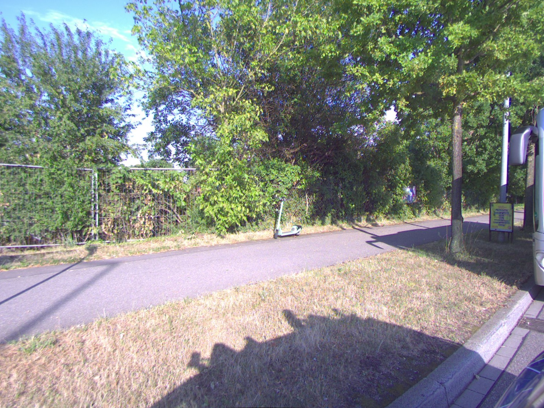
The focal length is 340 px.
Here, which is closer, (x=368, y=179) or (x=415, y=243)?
(x=415, y=243)

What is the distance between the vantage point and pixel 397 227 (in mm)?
13595

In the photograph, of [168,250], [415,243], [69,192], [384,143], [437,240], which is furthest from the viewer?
[384,143]

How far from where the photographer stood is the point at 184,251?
7.19m

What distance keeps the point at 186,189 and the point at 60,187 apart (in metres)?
2.93

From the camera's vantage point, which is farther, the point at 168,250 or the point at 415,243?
the point at 415,243

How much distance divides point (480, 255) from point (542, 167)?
2560 millimetres

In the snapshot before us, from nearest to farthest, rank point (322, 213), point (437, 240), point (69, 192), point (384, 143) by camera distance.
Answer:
point (69, 192), point (437, 240), point (322, 213), point (384, 143)

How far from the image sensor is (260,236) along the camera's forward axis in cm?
954

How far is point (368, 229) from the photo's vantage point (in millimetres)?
12277

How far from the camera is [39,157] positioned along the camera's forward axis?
7815 mm

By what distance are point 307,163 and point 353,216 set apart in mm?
3976

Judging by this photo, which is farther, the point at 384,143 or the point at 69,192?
the point at 384,143

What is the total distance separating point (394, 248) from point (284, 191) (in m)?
3.78

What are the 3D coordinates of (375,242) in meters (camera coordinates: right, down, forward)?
(2.93, 1.03, 9.59)

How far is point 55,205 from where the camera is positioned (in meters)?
7.73

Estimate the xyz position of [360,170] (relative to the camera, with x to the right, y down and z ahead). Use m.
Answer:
(3.72, -1.38, 14.26)

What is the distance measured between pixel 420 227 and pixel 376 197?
235 cm

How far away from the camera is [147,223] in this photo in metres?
8.89

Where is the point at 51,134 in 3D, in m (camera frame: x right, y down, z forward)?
(-5.29, -1.61, 7.98)

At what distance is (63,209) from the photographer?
789cm

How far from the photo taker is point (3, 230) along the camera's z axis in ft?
24.3

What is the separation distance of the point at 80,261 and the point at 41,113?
3843 mm
